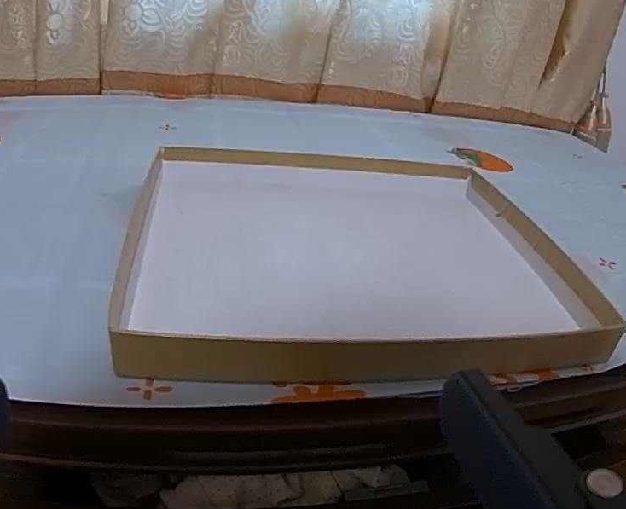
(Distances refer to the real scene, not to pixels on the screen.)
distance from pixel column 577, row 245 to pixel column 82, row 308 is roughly 41.9 cm
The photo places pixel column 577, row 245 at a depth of 44.6 cm.
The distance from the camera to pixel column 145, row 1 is 60.5 cm.
